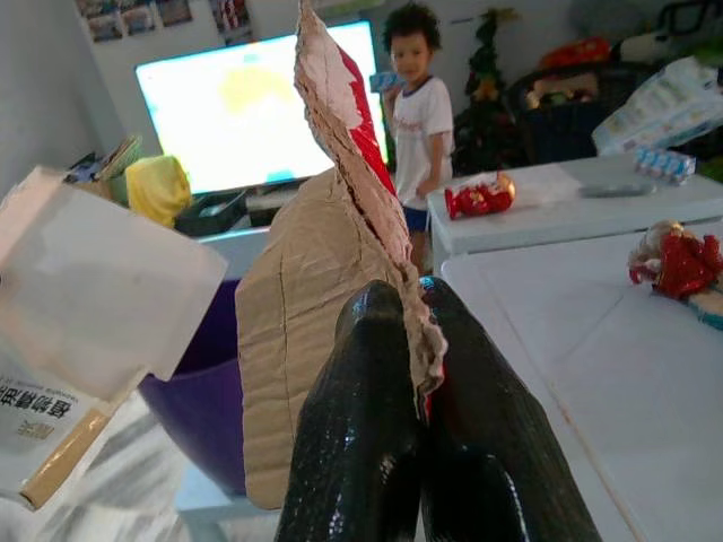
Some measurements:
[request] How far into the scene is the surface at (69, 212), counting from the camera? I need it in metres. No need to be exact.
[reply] approx. 0.26 m
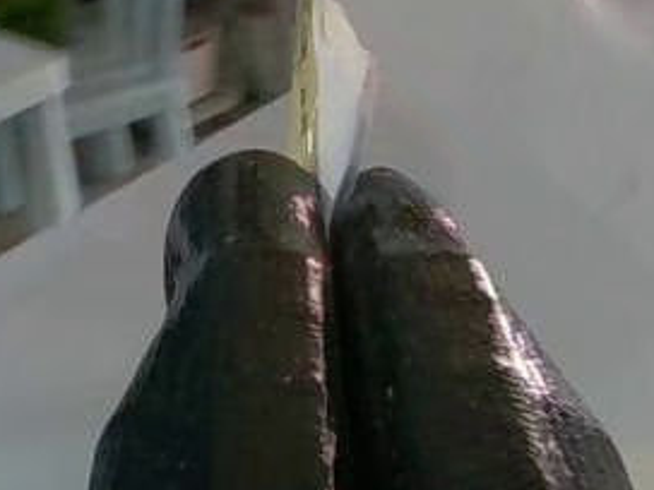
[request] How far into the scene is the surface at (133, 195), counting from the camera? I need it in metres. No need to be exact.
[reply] approx. 0.37 m
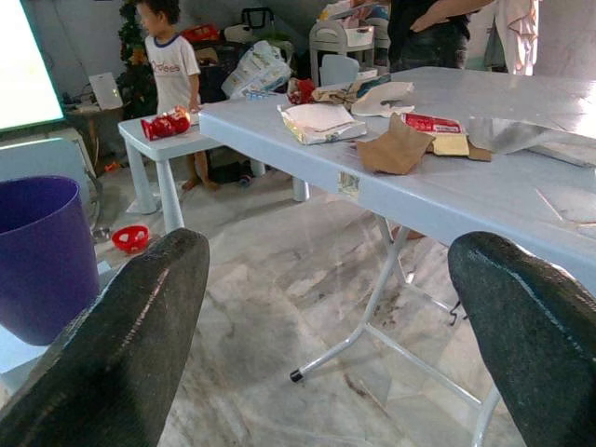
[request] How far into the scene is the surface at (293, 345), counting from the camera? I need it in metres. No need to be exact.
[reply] approx. 1.16 m
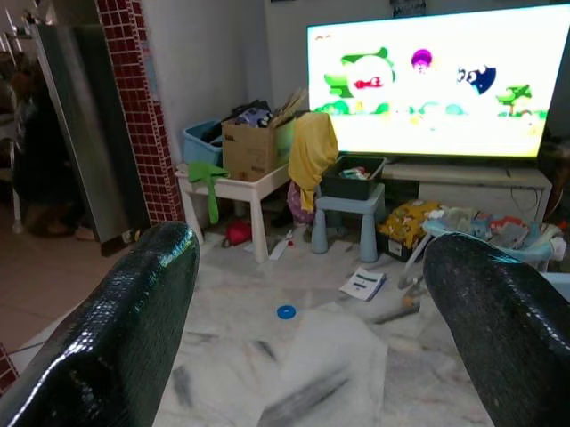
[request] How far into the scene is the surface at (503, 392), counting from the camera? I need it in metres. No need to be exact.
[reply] approx. 0.07 m
